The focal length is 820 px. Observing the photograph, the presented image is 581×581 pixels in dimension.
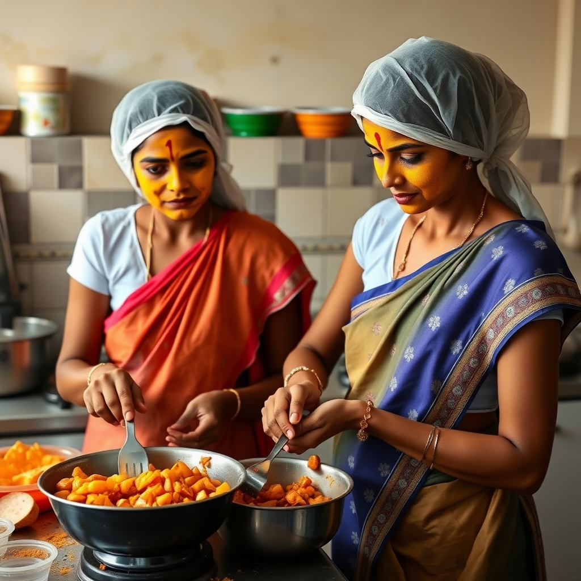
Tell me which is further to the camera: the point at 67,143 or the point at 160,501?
the point at 67,143

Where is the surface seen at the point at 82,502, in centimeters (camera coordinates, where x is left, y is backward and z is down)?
(29, -114, 29)

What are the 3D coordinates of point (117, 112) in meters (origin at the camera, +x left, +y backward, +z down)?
(0.38, -1.79, -0.39)

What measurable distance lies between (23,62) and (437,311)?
190 centimetres

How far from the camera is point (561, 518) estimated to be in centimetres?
265

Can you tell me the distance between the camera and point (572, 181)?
3080 mm

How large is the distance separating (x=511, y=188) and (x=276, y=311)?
0.62 metres

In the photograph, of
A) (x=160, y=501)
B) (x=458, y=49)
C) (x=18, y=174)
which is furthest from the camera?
(x=18, y=174)

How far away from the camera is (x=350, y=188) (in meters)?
2.93

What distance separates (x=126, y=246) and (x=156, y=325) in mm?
197

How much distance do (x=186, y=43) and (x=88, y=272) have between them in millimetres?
1287

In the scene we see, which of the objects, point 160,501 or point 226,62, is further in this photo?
point 226,62

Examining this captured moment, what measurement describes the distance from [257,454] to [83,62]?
62.7 inches

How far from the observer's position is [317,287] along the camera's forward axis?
3000mm

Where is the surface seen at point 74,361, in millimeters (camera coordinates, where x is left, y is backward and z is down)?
(468, -1781, 153)

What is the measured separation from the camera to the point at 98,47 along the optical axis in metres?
2.77

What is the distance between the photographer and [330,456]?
2.52 meters

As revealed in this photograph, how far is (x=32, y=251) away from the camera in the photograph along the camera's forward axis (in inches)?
108

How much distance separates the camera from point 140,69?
110 inches

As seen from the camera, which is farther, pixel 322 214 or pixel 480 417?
pixel 322 214

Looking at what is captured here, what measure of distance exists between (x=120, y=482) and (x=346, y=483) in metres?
0.35

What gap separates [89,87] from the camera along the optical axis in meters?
2.80

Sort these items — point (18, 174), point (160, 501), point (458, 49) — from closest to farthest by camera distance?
point (160, 501) < point (458, 49) < point (18, 174)
